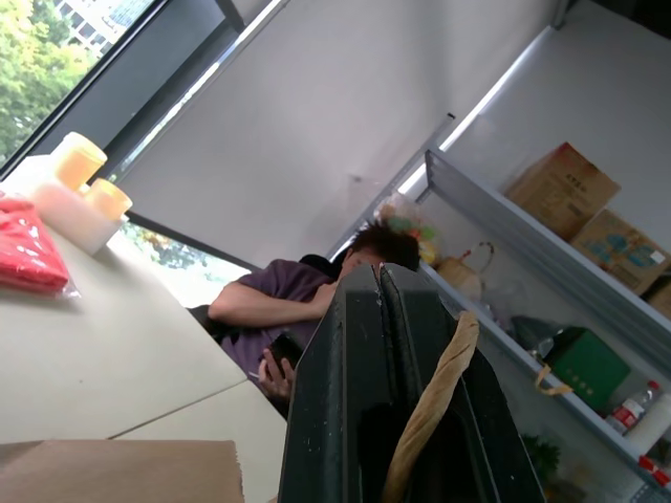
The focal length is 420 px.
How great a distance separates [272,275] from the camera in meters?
1.176

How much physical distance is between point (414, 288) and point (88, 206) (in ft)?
2.072

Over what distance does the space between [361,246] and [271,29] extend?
0.597 metres

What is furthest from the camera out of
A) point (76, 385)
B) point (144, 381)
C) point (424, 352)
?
point (144, 381)

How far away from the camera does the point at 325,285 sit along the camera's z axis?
3.741 feet

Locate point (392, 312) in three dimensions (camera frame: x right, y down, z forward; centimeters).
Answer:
(1.0, 1.1, 7.4)

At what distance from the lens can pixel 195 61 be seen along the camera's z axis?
96.3cm

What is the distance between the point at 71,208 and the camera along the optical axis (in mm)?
572

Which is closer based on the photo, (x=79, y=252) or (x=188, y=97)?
(x=79, y=252)

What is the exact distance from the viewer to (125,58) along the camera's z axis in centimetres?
98.0

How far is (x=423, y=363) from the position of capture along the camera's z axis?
6.1 cm

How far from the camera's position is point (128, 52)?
3.217ft

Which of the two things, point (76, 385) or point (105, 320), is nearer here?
point (76, 385)

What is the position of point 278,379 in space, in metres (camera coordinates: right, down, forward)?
(-0.125, 0.284, 0.910)

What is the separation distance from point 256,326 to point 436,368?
1.062 metres

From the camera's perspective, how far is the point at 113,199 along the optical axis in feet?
2.032

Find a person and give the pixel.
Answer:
[314, 305]

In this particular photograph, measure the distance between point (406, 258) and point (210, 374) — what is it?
650 mm
